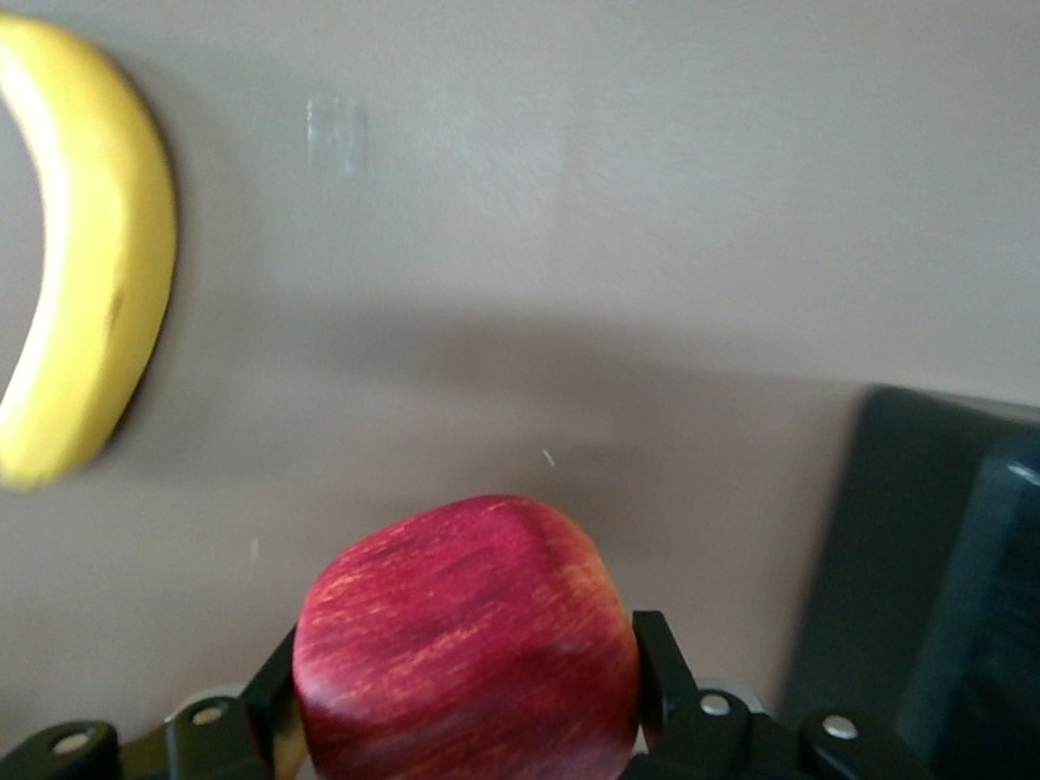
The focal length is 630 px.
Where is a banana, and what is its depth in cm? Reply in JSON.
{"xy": [85, 122], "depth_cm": 23.0}
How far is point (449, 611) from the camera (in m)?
0.127
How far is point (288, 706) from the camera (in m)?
0.126
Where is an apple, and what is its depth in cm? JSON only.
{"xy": [467, 649], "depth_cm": 12.1}
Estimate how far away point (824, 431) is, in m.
0.280
